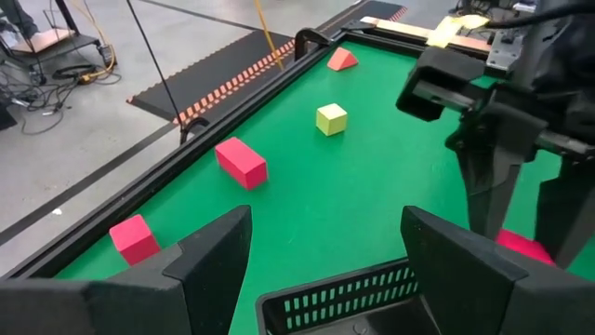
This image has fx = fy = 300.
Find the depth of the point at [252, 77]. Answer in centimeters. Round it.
222 cm
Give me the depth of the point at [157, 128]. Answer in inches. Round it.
71 in
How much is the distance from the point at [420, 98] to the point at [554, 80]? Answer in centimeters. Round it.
8 cm
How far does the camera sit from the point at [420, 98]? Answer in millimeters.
218 mm
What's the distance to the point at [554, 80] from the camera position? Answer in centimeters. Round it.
17 cm
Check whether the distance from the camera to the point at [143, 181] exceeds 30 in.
no
